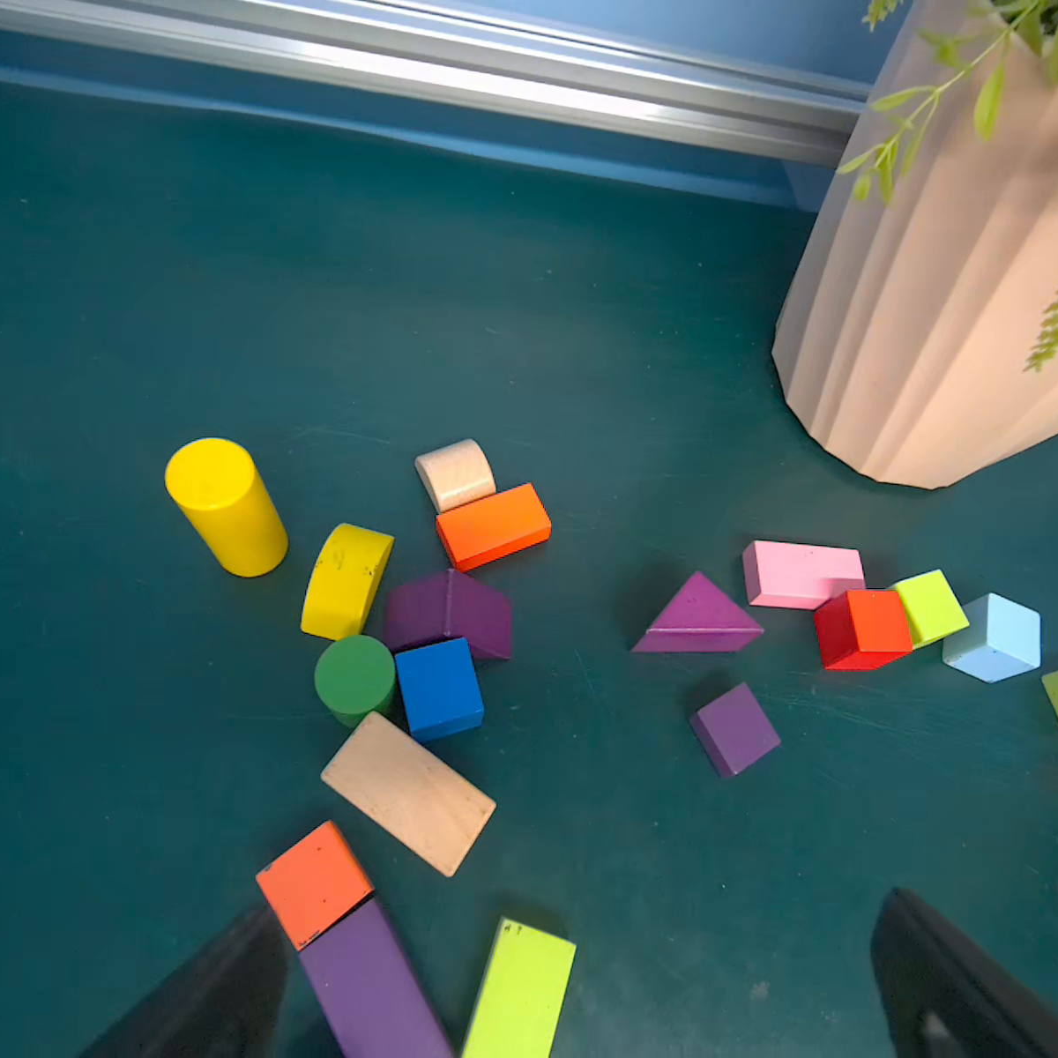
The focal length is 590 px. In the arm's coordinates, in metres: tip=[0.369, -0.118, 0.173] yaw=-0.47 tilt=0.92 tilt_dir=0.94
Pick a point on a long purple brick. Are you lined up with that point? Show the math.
Long purple brick: at (374, 990)
Going straight down, the gripper lands at: (492, 888)
Offset right in the image: about -0.040 m
Offset up in the image: about -0.029 m
Image right, in the arm's axes = (cos(yaw), sin(yaw)) = (cos(-0.47), sin(-0.47)) = (0.892, -0.453)
Image up, in the arm's axes = (-sin(yaw), cos(yaw)) = (0.453, 0.892)
Move = offset right * image right + offset up * image up = -0.040 * (0.892, -0.453) + (-0.029) * (0.453, 0.892) = (-0.049, -0.008) m
Target = tip + move = (0.369, -0.118) + (-0.049, -0.008) = (0.320, -0.126) m
Length of the move = sqrt((-0.049)^2 + (-0.008)^2) = 0.050 m
Lined up (within 0.02 m)? 0.050 >= 0.02, so no
